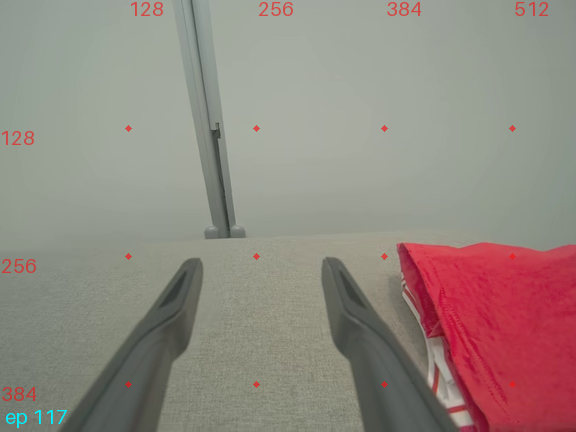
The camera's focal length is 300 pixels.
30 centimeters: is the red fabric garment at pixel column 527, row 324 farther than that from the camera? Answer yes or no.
No

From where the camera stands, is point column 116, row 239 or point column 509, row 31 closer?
point column 509, row 31

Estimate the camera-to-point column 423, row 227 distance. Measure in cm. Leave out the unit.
81.1

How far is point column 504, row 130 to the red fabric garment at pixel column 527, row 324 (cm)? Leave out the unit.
65.4

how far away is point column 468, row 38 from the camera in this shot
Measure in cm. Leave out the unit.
65.4

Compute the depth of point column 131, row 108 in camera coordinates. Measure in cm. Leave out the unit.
68.3

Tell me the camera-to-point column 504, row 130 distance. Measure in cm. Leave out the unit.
72.7

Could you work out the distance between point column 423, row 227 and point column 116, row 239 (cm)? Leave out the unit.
85.3

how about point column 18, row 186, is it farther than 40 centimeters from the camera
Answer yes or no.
Yes

